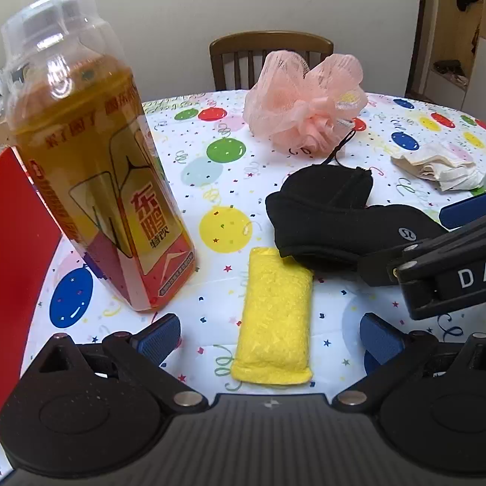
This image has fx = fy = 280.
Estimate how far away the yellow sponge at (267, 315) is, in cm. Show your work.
Actual size ≈ 3.8 cm
Edges: (242, 314), (310, 319)
Size in pixels = √((310 − 242)² + (319 − 314)²) = 68 px
Depth = focal length × actual size / size in pixels = 280 × 3.8 / 68 = 15.6 cm
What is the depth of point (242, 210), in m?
0.227
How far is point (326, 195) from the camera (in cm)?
19.8
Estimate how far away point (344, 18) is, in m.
0.763
